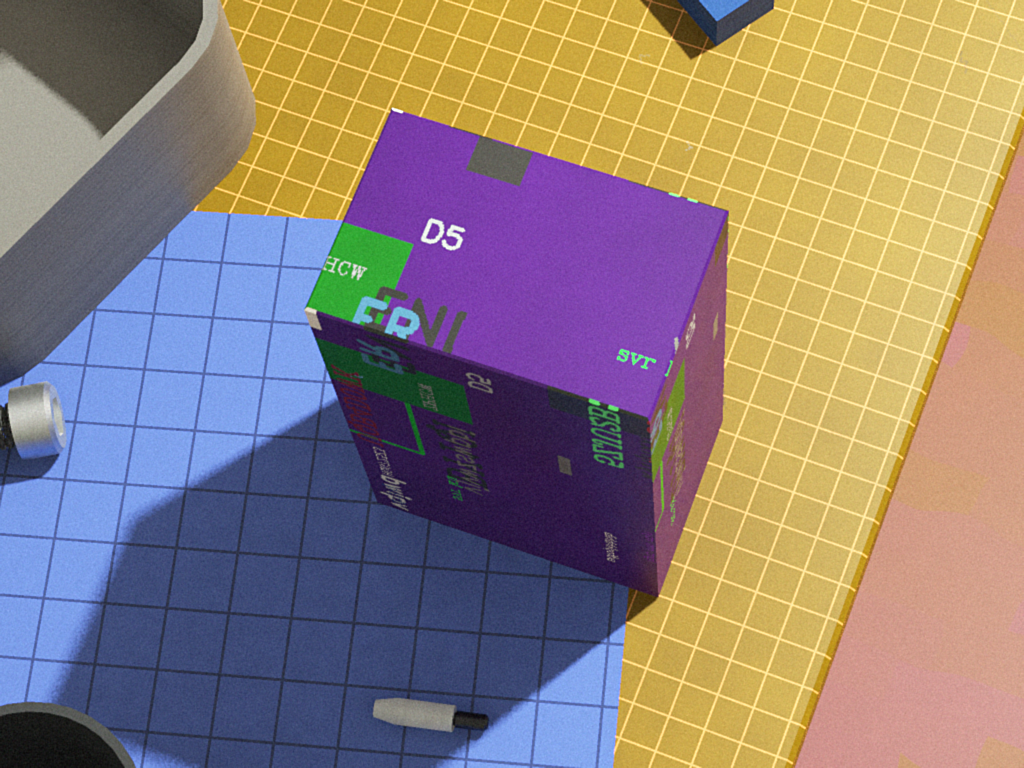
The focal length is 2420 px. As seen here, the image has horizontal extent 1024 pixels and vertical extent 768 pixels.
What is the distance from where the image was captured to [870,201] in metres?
0.836

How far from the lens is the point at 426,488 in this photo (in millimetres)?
770

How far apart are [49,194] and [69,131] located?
3.71 inches

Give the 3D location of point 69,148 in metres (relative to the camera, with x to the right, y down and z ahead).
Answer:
(-0.158, -0.084, 0.861)

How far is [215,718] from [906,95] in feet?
1.055

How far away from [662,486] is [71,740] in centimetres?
19.4

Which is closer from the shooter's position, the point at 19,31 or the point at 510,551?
the point at 510,551

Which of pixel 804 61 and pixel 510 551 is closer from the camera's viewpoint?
pixel 510 551

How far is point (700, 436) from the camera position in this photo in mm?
760

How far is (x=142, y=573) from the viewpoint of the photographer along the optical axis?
2.638 feet

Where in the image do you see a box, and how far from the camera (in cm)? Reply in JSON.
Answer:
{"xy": [527, 347], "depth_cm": 64.6}

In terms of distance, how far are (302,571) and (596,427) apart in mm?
179

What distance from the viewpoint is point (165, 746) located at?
78.2cm

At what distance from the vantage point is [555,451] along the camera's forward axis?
68.8 centimetres

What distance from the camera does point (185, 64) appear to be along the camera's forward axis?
78.9 cm

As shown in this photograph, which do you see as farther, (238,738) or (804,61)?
(804,61)

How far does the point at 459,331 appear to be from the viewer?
25.55 inches

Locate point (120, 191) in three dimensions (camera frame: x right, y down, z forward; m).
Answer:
(-0.130, -0.064, 0.802)
